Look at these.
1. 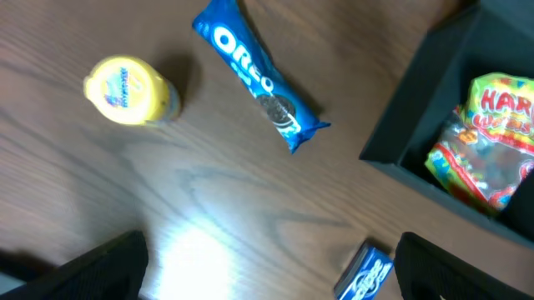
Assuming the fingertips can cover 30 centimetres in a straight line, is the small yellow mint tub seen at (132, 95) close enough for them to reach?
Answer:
Yes.
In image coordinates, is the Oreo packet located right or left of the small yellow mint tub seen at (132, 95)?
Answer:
right
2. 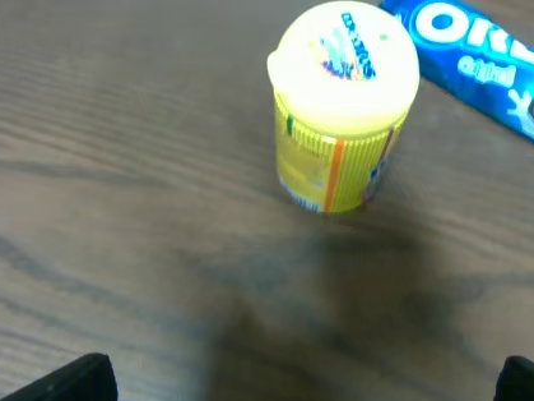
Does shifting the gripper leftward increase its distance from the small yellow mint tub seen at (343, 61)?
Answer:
Yes.
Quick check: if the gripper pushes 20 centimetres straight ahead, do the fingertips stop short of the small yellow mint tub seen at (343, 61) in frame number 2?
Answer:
No.
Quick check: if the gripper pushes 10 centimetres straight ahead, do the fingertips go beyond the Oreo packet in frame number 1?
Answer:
No.
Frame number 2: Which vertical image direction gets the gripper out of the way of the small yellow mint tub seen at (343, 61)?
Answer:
down
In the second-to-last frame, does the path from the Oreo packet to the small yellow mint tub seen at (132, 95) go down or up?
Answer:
down
